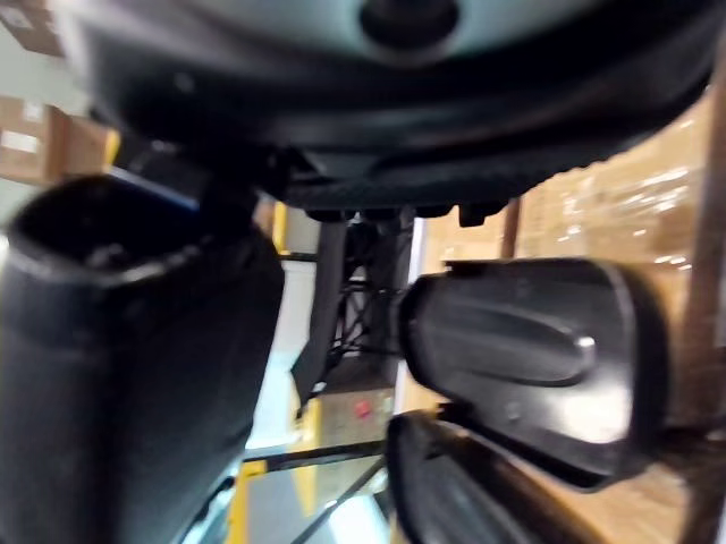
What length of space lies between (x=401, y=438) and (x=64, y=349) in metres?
0.356

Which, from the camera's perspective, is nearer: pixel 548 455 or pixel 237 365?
pixel 237 365

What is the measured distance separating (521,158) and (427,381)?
0.299 meters

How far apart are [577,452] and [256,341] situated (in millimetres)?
204

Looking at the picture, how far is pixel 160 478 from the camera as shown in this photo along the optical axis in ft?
0.199

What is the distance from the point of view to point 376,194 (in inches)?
2.83

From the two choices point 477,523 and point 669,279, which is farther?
point 477,523

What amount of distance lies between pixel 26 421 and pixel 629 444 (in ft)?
0.742

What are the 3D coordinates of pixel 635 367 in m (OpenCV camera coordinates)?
(0.133, 0.045, 0.170)

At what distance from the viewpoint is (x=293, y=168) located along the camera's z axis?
0.204 ft

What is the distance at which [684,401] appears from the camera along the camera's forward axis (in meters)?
0.173

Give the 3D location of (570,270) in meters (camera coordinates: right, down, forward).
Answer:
(0.122, -0.004, 0.208)

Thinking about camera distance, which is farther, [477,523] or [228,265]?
[477,523]

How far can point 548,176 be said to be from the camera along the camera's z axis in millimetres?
66

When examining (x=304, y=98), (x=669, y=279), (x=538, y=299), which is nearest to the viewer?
(x=304, y=98)

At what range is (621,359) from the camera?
175 mm

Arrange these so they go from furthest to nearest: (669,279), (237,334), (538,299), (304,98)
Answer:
(538,299) > (669,279) > (237,334) > (304,98)

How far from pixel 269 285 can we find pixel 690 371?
215 mm

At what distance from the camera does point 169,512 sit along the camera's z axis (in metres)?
0.066

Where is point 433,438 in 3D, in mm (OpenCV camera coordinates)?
(59, 149, 315)

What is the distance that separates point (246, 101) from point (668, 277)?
22.8 cm

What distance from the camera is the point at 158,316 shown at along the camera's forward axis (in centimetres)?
5.1

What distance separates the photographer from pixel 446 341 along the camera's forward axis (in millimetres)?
309
